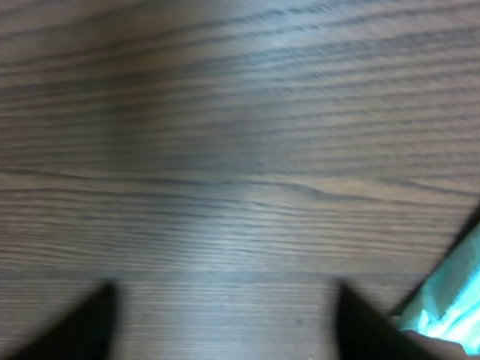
**Question:** Estimate the left/right move needed to align the gripper with the packet near column 472, row 303.
**Answer:** 6.5 in to the right

**Question:** Depth of the packet near column 472, row 303 from the viewer?
**Answer:** ~8.2 in

**Question:** Camera frame question: should the TCP go up or down to point at the packet near column 472, row 303?
**Answer:** down

